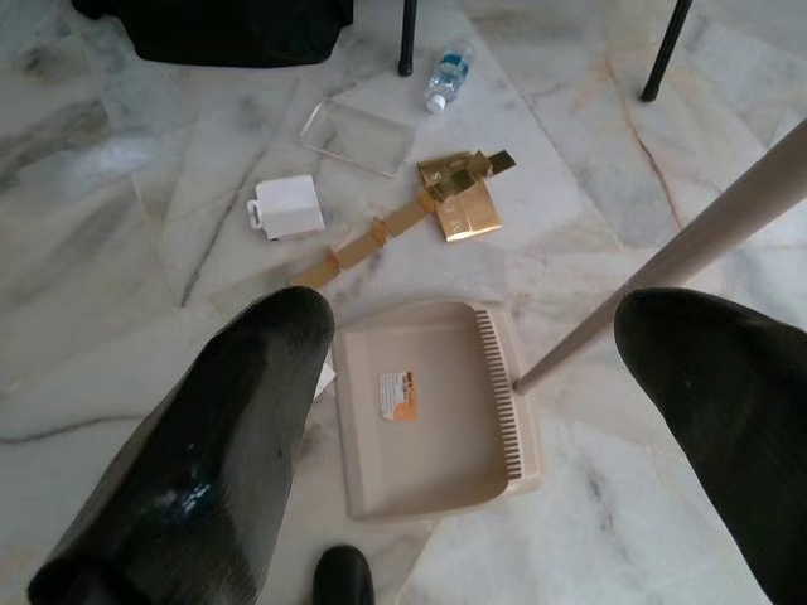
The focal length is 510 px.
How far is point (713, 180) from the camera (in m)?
0.822
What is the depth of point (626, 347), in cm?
10.0
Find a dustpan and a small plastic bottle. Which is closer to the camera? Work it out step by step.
Dustpan: at (401, 448), depth ≈ 63.2 cm
Small plastic bottle: at (455, 63), depth ≈ 81.5 cm
Comparison: 63.2 < 81.5
Closer to the camera: dustpan
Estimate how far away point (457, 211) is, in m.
0.741
